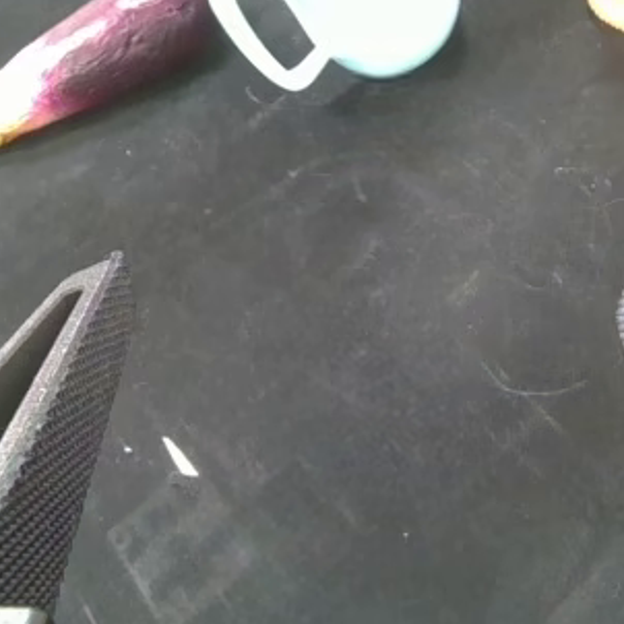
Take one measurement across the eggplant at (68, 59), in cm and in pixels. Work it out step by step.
Physical size ≈ 4.1 cm
Edges: (54, 28), (89, 105)
Size in the image = sqrt((89 - 54)^2 + (105 - 28)^2) = 85 px
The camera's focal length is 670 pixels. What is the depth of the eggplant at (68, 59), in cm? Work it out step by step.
Distance = focal length * physical size / size in the image = 670 * 4.1 / 85 = 32.3 cm
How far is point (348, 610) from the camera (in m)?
0.232
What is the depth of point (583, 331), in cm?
25.0
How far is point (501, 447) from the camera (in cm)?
24.1
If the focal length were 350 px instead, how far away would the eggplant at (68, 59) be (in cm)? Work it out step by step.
Distance = focal length * physical size / size in the image = 350 * 4.1 / 85 = 16.9 cm
